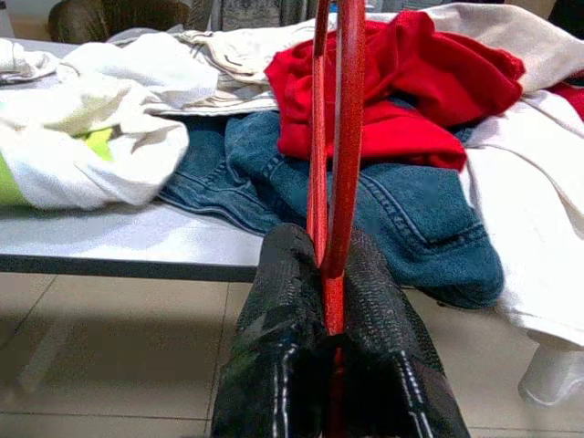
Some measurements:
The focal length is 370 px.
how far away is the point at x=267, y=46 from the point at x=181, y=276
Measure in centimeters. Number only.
33.3
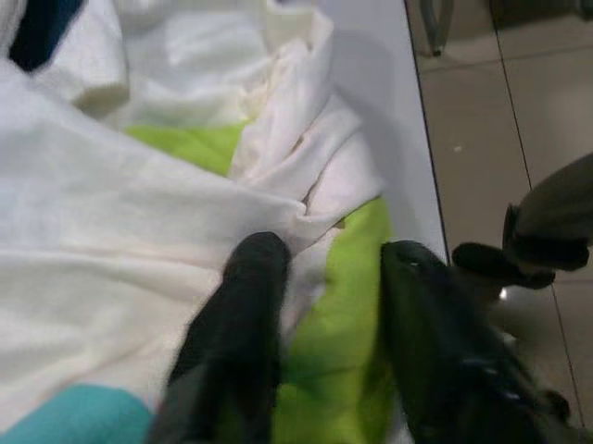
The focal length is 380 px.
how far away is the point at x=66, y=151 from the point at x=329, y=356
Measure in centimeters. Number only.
9.0
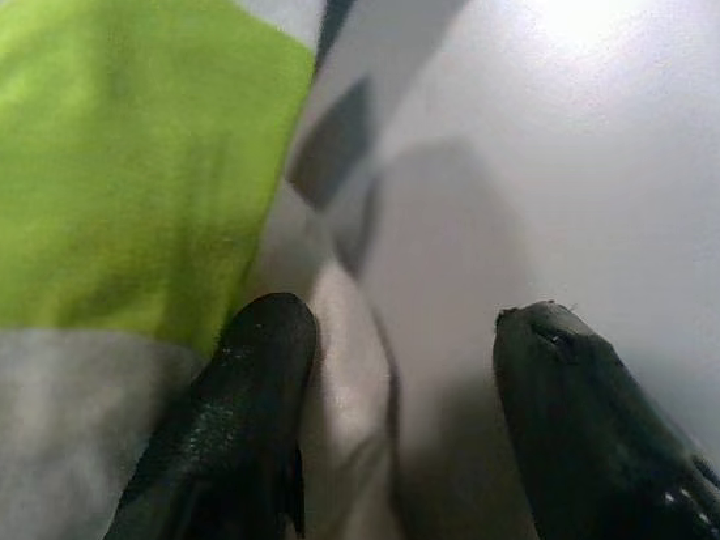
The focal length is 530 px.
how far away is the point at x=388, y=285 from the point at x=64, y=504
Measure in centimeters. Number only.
8.0
